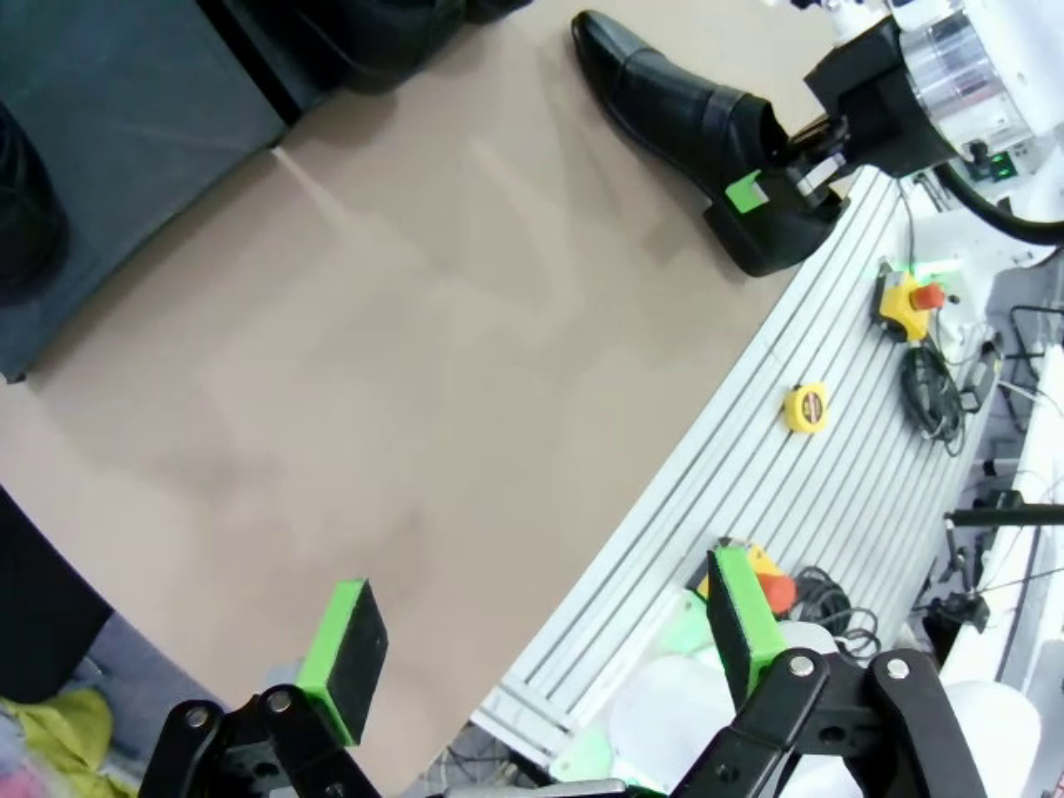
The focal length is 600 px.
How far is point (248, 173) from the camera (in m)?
0.345
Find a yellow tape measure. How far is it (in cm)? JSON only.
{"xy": [807, 408], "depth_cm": 68.9}
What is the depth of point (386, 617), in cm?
36.3
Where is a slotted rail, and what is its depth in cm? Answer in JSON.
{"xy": [832, 499], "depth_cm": 72.8}
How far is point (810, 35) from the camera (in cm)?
59.4
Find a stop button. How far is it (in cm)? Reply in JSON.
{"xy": [918, 298], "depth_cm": 72.2}
